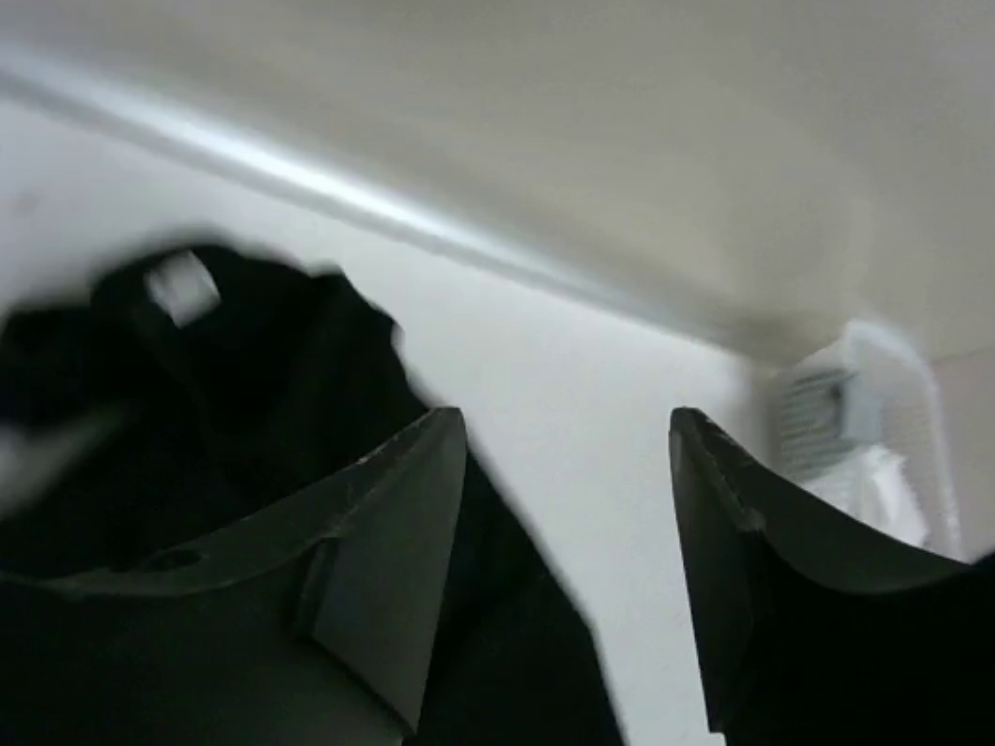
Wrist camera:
Prompt: Looking at the small white label, how wide is it?
(A) 2.9 cm (B) 1.4 cm (C) 6.0 cm
Response: A

